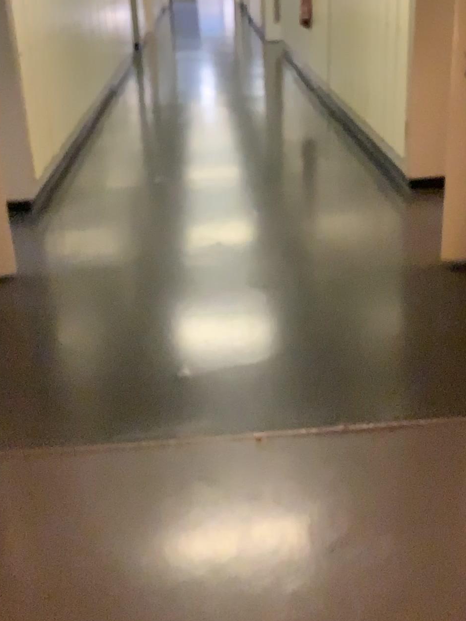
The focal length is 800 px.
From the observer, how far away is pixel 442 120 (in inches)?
183

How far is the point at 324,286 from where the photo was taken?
3.74 m

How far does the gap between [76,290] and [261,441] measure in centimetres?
153

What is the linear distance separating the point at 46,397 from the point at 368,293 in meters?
1.53

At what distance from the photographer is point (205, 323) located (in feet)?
11.2

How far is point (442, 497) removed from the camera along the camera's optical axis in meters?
2.31

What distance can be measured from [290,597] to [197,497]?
0.47 metres

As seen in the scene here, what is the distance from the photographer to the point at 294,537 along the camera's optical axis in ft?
7.19

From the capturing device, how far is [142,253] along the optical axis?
4.22 metres

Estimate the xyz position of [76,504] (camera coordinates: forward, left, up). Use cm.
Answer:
(237, 45, -56)

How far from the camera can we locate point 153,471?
2500 mm

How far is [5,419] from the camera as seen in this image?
279 cm

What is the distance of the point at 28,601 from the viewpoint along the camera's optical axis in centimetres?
204

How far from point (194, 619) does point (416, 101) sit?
3.69 m

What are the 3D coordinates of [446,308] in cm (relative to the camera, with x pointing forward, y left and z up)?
(348, -93, 1)

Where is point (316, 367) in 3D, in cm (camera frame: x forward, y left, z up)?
(304, -32, -22)

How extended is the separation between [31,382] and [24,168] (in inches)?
85.3
